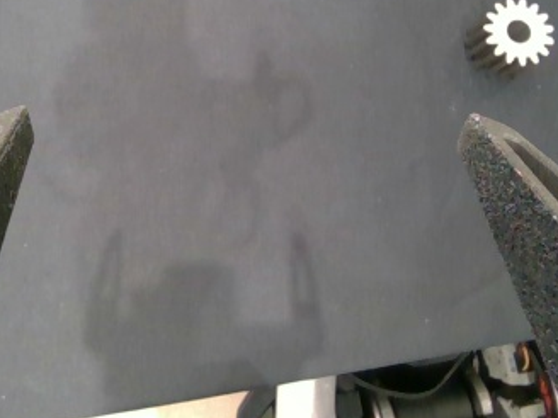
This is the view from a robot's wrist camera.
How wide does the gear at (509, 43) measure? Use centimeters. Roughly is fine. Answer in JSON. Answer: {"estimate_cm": 5}
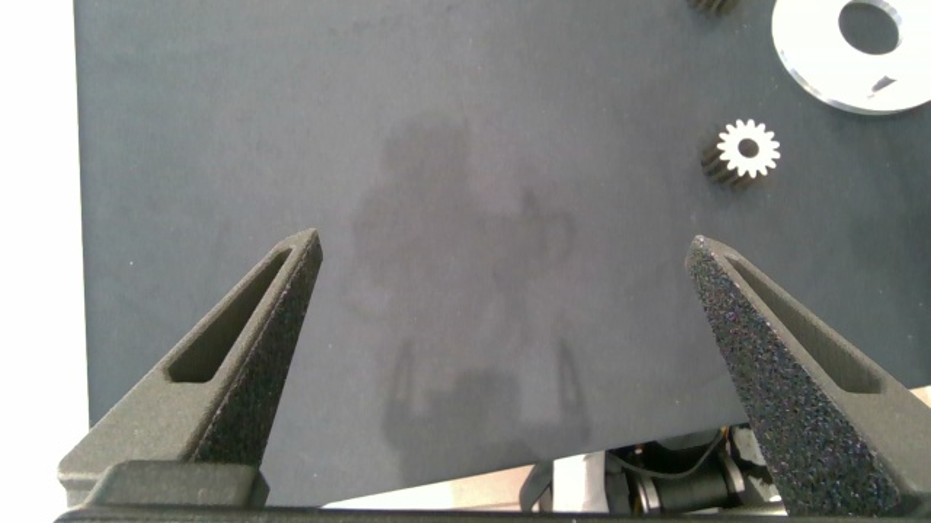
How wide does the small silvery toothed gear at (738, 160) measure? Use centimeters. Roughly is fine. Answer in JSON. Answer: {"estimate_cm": 5}
